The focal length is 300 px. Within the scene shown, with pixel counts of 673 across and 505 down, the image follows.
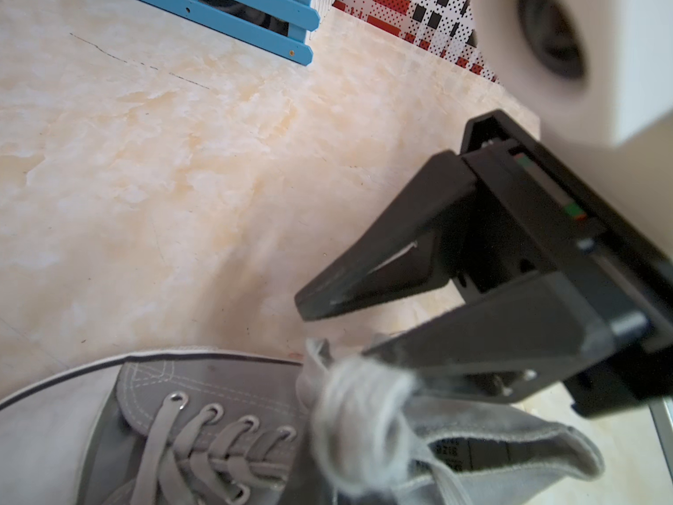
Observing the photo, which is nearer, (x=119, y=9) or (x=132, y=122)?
(x=132, y=122)

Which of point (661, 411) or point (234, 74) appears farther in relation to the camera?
point (234, 74)

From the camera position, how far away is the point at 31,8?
29.9 centimetres

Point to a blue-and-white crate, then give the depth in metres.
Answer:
(243, 14), 0.365 metres

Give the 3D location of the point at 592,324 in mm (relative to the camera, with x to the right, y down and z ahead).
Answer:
(63, 17, 75)

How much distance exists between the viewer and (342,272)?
0.113 meters

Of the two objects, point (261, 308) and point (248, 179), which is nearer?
point (261, 308)

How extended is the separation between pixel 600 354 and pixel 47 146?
0.332m

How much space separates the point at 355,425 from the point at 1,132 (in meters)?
0.313

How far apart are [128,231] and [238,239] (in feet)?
0.236

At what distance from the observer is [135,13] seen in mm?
343

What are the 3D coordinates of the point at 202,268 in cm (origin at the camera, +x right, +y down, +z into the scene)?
(-9.1, 1.0, 20.2)

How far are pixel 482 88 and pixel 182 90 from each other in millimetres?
460

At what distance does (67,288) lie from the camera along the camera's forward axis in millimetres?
173

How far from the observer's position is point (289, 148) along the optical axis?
0.290 meters

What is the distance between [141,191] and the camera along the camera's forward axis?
221mm

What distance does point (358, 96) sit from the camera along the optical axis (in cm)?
37.8

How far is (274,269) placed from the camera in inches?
8.53
